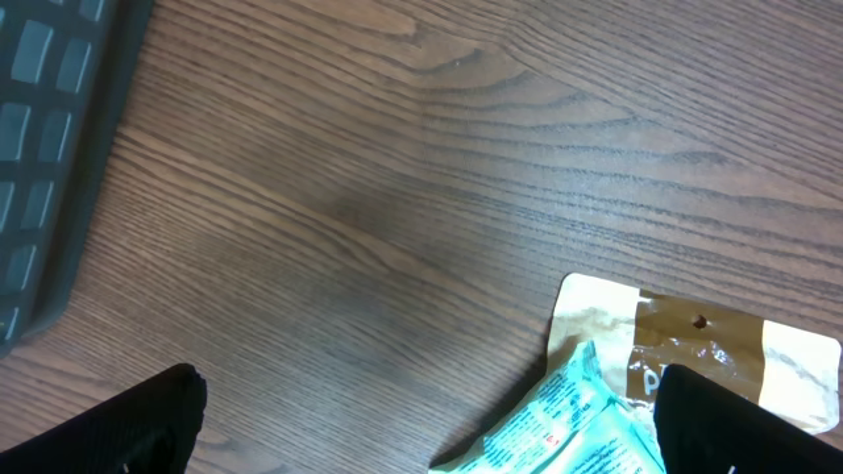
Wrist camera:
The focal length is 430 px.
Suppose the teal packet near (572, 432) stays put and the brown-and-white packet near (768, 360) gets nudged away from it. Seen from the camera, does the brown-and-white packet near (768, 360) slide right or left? right
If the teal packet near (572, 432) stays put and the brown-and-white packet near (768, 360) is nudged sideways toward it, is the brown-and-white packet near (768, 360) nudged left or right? left
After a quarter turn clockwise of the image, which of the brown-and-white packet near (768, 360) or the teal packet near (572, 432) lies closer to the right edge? the brown-and-white packet
